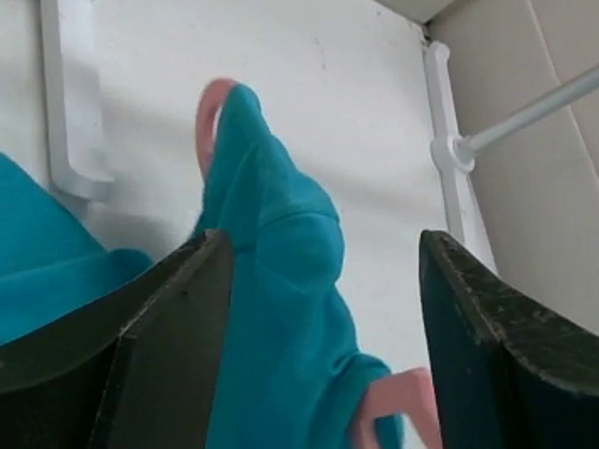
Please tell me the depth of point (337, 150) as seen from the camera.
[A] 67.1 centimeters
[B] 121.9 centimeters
A

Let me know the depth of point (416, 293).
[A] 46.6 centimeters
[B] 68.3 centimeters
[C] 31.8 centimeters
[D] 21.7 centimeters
B

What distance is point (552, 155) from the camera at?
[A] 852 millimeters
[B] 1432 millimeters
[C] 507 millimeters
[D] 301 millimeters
A

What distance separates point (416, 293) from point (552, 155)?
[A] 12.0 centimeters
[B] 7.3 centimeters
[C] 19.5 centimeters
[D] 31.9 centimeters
D

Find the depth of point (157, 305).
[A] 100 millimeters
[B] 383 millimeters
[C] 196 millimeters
A

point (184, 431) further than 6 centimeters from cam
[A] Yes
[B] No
A

